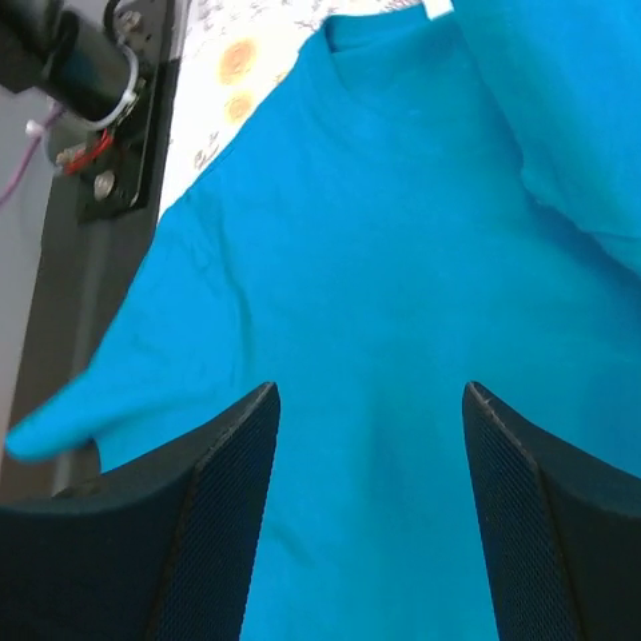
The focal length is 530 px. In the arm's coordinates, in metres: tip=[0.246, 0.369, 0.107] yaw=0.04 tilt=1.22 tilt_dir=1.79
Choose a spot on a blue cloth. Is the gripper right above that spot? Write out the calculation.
Blue cloth: at (363, 259)
Spot straight below the gripper: (463, 427)
Offset right in the picture ≈ -0.048 m
Offset up in the picture ≈ 0.088 m
Picture right, in the arm's axes = (cos(yaw), sin(yaw)) = (cos(0.04), sin(0.04)) = (0.999, 0.040)
Picture up, in the arm's axes = (-sin(yaw), cos(yaw)) = (-0.040, 0.999)
Move = offset right · picture right + offset up · picture up = -0.048 · (0.999, 0.040) + 0.088 · (-0.040, 0.999) = (-0.051, 0.086) m
Target = tip + move = (0.246, 0.369) + (-0.051, 0.086) = (0.195, 0.455) m
Distance to move = √((-0.051)² + 0.086²) = 0.100 m
Lined up (within 0.02 m)? 0.100 ≥ 0.02, so no
